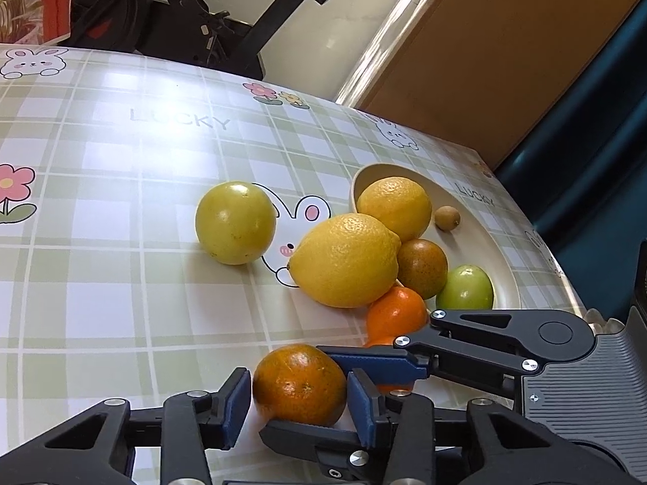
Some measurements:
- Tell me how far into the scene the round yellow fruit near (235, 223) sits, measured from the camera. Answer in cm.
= 19.2
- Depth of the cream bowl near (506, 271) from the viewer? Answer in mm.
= 338
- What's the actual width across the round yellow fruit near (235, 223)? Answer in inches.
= 1.8
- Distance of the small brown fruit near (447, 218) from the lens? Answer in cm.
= 34.8
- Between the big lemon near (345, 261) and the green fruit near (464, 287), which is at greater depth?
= green fruit
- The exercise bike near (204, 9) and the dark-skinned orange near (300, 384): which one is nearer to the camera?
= dark-skinned orange
